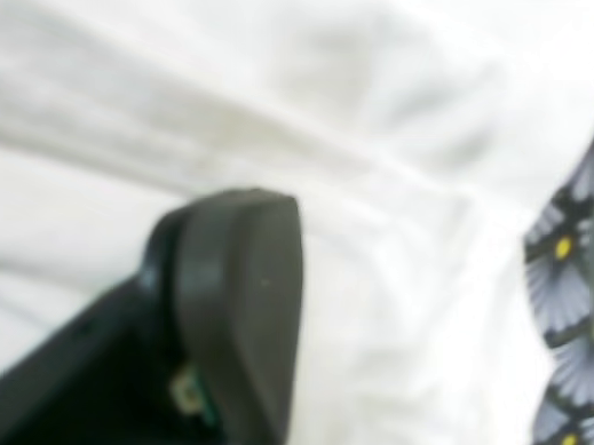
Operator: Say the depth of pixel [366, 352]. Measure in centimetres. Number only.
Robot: 16
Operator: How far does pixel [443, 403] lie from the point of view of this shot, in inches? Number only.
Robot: 6
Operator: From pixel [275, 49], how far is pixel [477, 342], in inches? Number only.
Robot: 3
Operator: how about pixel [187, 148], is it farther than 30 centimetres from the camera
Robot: no
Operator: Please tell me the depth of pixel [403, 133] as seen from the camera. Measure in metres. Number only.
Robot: 0.15
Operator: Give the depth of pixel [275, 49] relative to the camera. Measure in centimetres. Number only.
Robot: 14
